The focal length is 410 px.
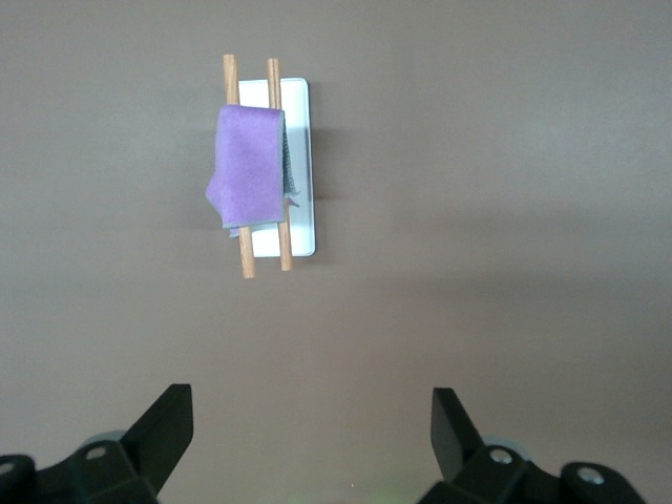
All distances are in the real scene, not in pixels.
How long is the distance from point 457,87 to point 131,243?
512 millimetres

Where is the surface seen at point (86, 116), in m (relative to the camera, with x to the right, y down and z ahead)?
(-0.356, -0.198, 0.568)

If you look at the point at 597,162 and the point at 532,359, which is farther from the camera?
the point at 532,359

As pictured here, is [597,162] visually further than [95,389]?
No

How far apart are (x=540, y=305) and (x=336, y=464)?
0.404 meters

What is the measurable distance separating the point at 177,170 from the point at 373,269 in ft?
1.027

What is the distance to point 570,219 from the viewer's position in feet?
1.847

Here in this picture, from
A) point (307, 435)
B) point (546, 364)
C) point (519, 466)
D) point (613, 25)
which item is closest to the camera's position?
point (519, 466)

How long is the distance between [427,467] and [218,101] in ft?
2.092

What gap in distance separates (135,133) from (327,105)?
0.895ft

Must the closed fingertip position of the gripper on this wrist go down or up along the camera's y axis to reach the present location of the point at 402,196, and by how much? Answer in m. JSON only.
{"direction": "up", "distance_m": 0.146}

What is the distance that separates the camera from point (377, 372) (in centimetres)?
62.0

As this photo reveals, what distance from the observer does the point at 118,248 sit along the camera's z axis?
604 mm

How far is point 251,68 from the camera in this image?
21.53 inches

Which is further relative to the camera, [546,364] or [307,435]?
[307,435]

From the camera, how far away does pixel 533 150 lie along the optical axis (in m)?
0.548

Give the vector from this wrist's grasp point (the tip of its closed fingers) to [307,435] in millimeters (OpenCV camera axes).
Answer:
(-41, 223, 483)

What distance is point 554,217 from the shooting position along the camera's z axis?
564 millimetres

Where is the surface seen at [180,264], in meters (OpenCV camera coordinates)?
(-0.237, 0.011, 0.604)

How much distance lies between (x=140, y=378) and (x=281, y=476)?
10.98 inches

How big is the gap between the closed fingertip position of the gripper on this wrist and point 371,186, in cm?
43.8

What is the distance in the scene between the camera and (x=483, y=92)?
0.538 m

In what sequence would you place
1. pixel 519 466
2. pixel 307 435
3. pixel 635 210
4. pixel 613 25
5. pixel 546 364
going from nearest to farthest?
pixel 519 466
pixel 613 25
pixel 635 210
pixel 546 364
pixel 307 435

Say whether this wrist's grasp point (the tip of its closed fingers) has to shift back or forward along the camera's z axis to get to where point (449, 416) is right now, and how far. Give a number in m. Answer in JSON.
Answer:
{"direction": "back", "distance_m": 0.036}

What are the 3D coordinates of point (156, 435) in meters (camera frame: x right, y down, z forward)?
(-0.055, 0.054, 0.122)

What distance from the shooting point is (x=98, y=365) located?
2.107 feet

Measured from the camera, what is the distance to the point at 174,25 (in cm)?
54.1
